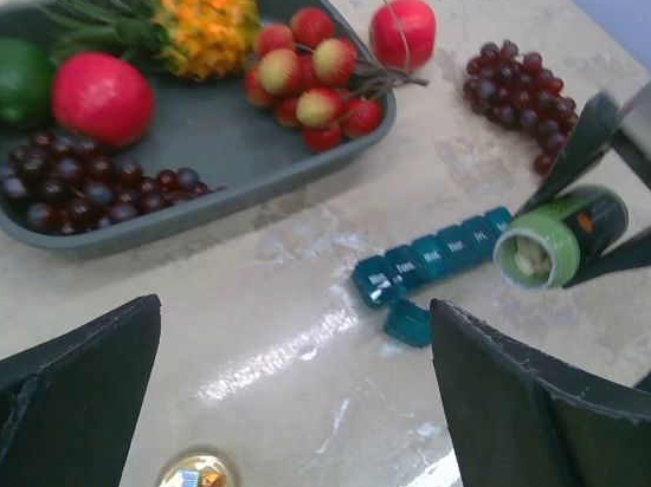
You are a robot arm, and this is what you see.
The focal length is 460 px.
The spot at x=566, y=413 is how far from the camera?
71 mm
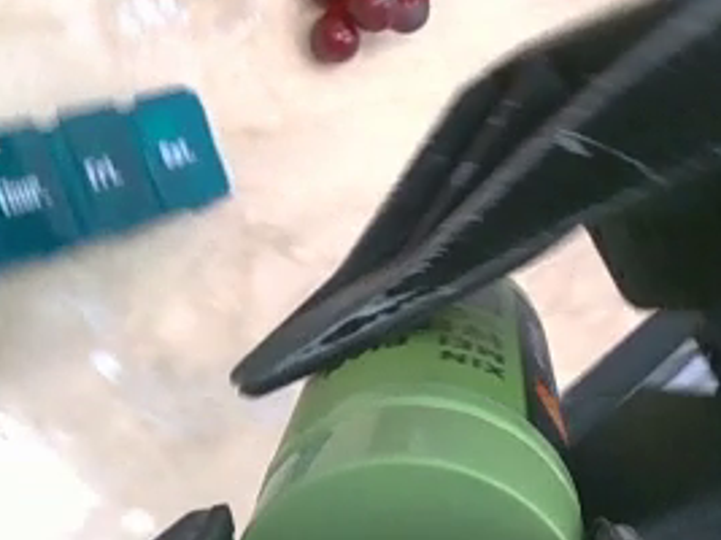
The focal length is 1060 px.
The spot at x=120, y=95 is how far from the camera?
380 mm
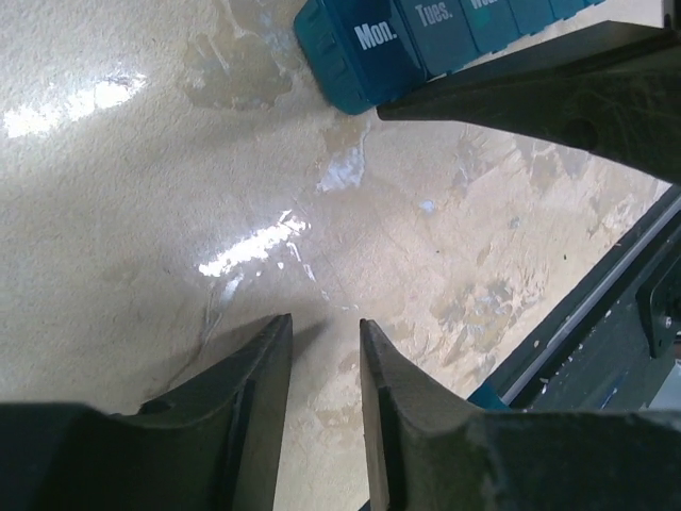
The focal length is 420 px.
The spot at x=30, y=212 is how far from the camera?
106 mm
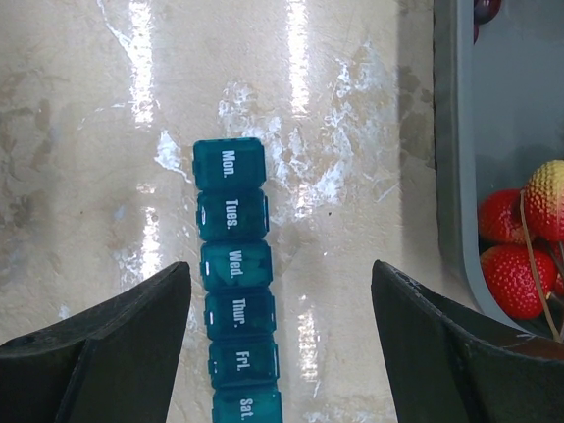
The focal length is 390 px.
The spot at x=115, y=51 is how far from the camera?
236 mm
